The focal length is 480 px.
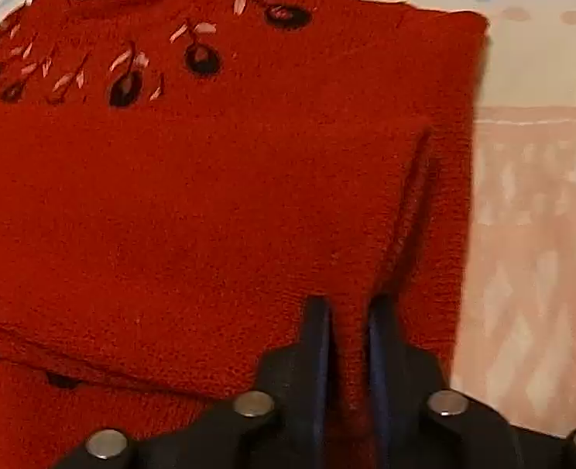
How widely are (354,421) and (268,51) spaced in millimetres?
169

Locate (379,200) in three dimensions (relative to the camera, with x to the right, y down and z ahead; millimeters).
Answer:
(26, -10, 135)

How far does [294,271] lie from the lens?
0.130 m

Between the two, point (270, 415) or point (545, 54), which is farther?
point (545, 54)

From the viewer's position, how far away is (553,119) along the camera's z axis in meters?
0.165

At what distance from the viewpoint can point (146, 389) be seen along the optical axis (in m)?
0.128

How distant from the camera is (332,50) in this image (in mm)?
205

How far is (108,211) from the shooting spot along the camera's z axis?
0.158 m

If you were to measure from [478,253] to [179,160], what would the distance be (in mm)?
107

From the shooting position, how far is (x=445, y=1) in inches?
8.58

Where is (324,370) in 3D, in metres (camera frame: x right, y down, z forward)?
(0.007, 0.028, 0.097)

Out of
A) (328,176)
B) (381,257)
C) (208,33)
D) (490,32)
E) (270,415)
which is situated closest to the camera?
(270,415)

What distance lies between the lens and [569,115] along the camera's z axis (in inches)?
6.46

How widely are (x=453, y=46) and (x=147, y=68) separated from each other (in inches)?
5.82

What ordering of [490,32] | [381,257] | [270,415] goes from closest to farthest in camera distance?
[270,415]
[381,257]
[490,32]

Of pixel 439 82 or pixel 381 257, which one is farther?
pixel 439 82

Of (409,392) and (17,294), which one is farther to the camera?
(17,294)

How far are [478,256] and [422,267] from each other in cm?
2.3

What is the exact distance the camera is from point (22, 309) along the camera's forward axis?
0.455 feet

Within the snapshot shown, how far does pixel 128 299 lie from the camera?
5.37 inches

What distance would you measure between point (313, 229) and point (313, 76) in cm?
8.8

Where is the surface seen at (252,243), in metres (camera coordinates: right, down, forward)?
(-0.010, 0.003, 0.140)
